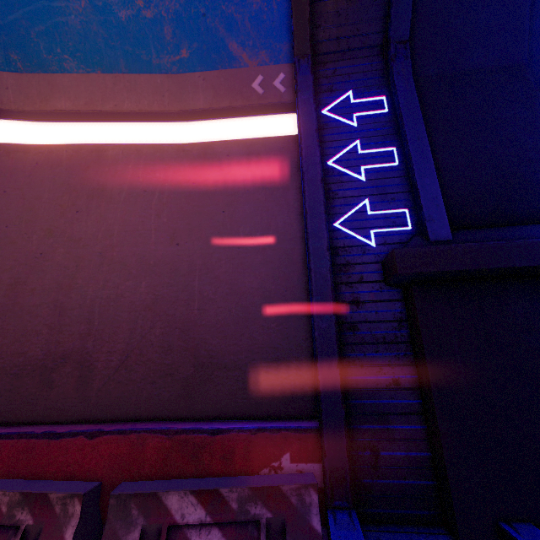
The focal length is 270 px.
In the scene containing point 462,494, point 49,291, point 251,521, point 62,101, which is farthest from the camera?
point 62,101

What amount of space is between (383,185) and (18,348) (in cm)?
798

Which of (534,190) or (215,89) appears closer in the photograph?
(534,190)

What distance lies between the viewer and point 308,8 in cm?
582

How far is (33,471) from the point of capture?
4.28 m

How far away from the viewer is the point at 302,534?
308 cm

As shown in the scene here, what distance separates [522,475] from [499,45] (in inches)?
322

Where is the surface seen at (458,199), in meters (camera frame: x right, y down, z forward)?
(3.64, -1.36, 5.21)

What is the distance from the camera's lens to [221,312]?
5555 mm

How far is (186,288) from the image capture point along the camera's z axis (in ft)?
18.9

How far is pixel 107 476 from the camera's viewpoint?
14.0 feet

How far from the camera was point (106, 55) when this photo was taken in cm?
662

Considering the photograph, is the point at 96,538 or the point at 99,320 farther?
the point at 99,320

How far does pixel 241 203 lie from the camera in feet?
20.6

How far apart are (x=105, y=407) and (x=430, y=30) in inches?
410

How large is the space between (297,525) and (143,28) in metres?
9.94

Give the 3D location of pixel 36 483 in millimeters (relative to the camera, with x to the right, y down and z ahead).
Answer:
(-3004, 2754, 3477)

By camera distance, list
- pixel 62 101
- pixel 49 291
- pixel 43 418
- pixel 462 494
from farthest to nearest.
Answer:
pixel 62 101, pixel 49 291, pixel 43 418, pixel 462 494

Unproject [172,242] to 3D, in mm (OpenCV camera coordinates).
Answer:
(-2208, -621, 6117)

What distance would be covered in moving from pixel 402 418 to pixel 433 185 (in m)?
4.12

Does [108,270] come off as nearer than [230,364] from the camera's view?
No

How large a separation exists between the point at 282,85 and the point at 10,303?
7.81 meters

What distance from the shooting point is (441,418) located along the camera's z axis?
12.6 feet
